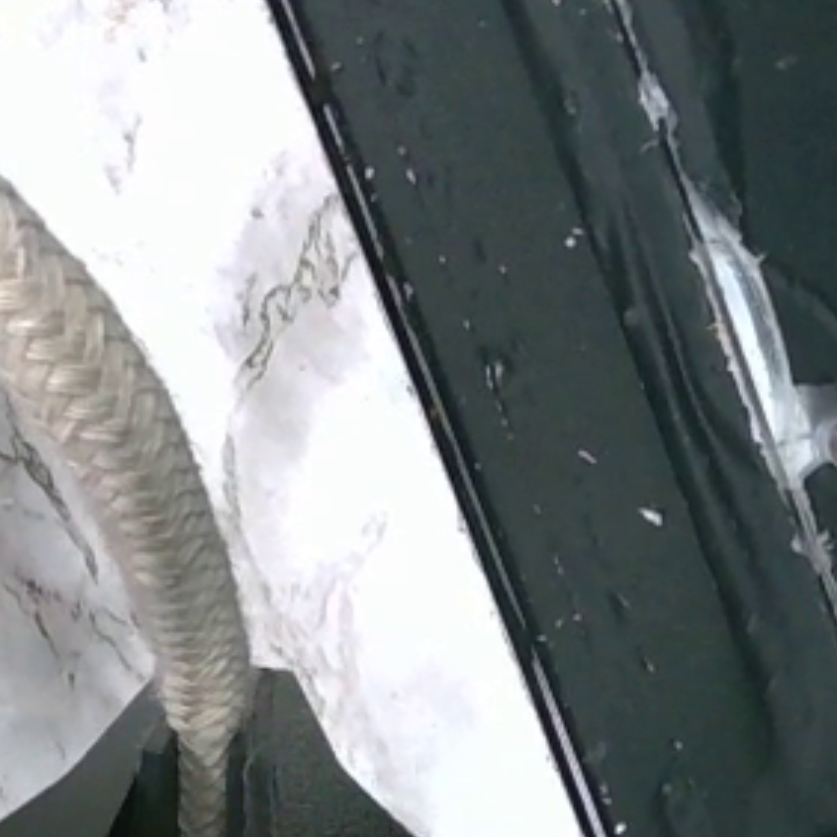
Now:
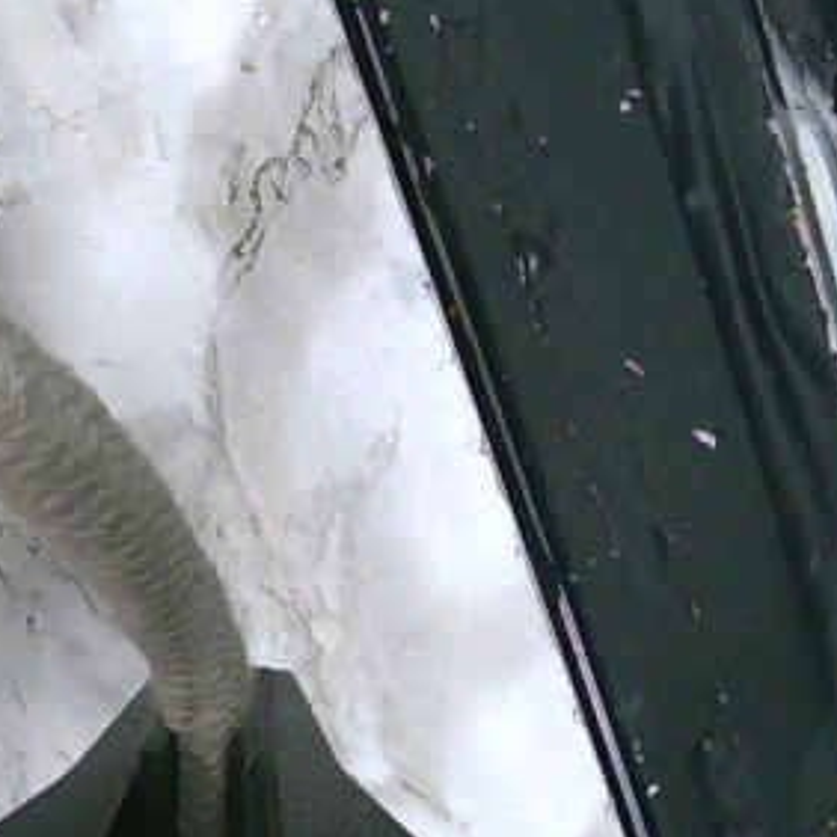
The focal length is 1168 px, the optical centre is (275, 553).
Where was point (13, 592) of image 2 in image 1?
[57, 651]
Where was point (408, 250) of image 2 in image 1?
[393, 361]
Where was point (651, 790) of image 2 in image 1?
[619, 829]
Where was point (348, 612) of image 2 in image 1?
[347, 669]
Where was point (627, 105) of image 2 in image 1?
[572, 241]
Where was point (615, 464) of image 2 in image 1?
[574, 539]
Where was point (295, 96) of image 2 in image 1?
[297, 236]
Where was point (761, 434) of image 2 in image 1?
[698, 513]
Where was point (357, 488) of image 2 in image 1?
[353, 561]
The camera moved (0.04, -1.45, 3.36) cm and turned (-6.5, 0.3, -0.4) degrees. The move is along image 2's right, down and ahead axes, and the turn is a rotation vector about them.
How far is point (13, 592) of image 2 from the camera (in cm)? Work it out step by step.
Same point in image 1: (57, 651)
Lens distortion: small
Corrected for the turn = (57, 651) rotated by (6.5, -0.3, 0.4) degrees = (51, 517)
Shift in y = 517 - 592 = -75 px
Pixels from centre = 517 - 553 = -36 px
Depth = (focal length · move down - pixels from centre · move ahead) / shift = (1168 · (-1.45) - (-36) · 3.36) / (-75) = (-1693.6 - (-120.96)) / (-75) = -1572.64 / (-75) = 21.0 cm
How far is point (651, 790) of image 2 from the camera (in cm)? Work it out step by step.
Same point in image 1: (619, 829)
Lens distortion: small
Corrected for the turn = (619, 829) rotated by (6.5, -0.3, 0.4) degrees = (604, 694)
Shift in y = 694 - 790 = -96 px
Pixels from centre = 694 - 553 = 141 px
Depth = (focal length · move down - pixels from centre · move ahead) / shift = (1168 · (-1.45) - 141 · 3.36) / (-96) = (-1693.6 - 473.76) / (-96) = -2167.36 / (-96) = 22.6 cm
